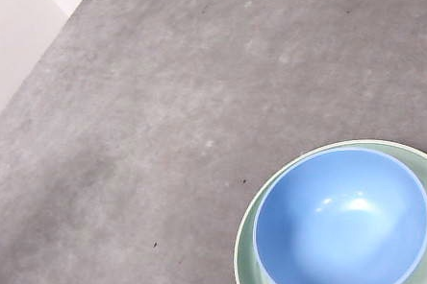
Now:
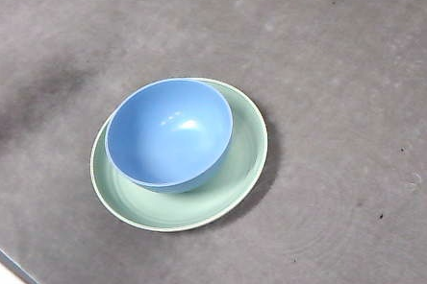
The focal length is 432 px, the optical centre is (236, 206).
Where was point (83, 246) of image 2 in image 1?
out of view
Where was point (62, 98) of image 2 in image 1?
[98, 188]
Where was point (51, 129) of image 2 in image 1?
[92, 221]
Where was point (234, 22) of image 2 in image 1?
[247, 65]
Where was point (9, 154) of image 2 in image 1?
[58, 256]
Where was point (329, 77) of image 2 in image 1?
[359, 92]
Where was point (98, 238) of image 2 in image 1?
out of view
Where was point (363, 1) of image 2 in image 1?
out of view
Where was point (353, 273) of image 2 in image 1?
out of view
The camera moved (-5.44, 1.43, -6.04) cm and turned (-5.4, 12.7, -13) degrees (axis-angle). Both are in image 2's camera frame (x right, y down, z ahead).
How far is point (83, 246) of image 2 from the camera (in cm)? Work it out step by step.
Same point in image 1: out of view, so can't triangulate
Depth by eye ≈ 46.9 cm
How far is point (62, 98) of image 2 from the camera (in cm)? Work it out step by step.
Same point in image 1: (98, 188)
Lens distortion: small
Corrected for the turn = (98, 188) rotated by (5.4, -12.7, 13) degrees = (-6, 97)
Disparity in x = -6 − 62 = -68 px
Pixels from centre = -6 − 236 = -242 px
Depth = (focal length × move right − pixels from centre × move ahead) ÷ disparity = (432 × (-5.44) − (-242) × (-6.04)) ÷ (-68) = (-2350.08 − 1461.68) ÷ (-68) = -3811.76 ÷ (-68) = 56.1 cm
